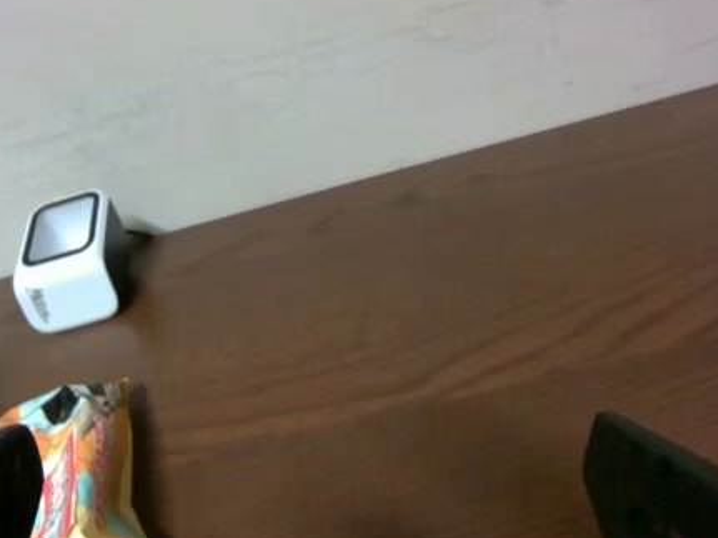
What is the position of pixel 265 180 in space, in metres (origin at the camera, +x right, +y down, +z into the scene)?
(-0.104, -0.098, 0.594)

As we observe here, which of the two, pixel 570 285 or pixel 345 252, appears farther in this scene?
pixel 345 252

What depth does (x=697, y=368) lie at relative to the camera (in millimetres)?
301

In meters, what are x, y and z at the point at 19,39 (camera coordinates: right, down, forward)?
(-0.328, -0.223, 0.488)

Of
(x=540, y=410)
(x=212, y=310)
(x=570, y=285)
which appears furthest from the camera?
(x=212, y=310)

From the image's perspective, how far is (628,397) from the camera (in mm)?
293

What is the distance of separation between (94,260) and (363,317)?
240 millimetres

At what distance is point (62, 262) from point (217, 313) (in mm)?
147

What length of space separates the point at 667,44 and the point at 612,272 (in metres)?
0.340

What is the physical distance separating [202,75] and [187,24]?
4.9cm

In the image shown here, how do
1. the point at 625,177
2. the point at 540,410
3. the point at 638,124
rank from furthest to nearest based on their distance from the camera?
the point at 638,124
the point at 625,177
the point at 540,410

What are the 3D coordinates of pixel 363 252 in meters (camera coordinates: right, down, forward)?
(0.003, -0.015, 0.475)

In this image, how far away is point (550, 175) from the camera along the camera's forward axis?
522 mm

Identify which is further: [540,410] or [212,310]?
[212,310]

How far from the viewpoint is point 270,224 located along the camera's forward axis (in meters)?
0.563

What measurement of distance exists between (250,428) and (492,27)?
17.73 inches

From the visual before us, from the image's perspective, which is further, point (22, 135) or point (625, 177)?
point (22, 135)

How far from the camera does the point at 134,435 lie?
34.0 cm

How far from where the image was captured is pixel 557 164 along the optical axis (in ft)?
1.770

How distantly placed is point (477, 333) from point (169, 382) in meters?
0.217

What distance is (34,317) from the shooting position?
0.456 m

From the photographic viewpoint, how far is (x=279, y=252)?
0.509 meters

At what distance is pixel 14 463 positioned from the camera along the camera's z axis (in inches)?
3.19
